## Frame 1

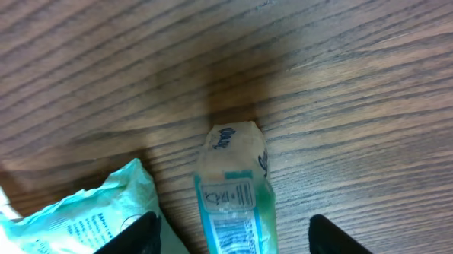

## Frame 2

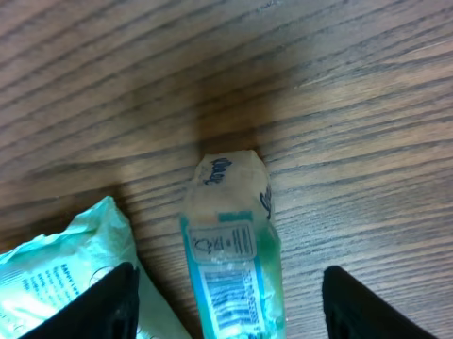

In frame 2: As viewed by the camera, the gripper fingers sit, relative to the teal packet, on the right.
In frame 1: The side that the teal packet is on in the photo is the left.
